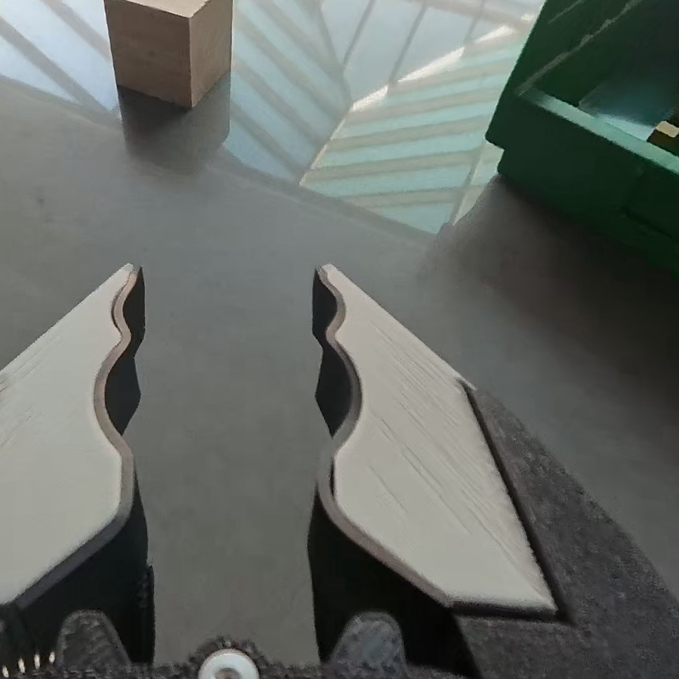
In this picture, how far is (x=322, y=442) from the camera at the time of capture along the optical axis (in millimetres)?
205

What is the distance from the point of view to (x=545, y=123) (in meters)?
0.259

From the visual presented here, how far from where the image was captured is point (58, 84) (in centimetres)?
29.1

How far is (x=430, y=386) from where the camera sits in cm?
9.8

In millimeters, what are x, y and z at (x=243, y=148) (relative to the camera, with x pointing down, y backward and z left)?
(-102, -287, 54)

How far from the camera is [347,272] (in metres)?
0.252

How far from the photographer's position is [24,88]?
28.4 cm

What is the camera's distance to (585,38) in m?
0.290

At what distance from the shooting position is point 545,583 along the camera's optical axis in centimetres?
7.1

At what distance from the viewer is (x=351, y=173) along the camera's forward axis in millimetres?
289
